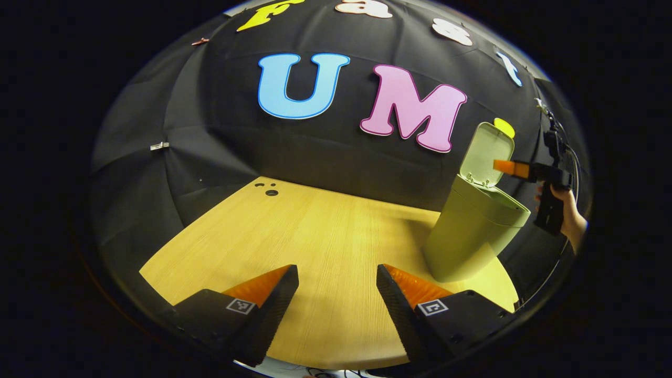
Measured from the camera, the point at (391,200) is 28 in away.
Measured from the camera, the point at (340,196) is 30 in away.
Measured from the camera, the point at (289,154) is 25 in away.
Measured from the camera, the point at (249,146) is 25 in away.
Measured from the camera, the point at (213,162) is 25 in away.
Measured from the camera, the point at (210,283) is 9 in away.
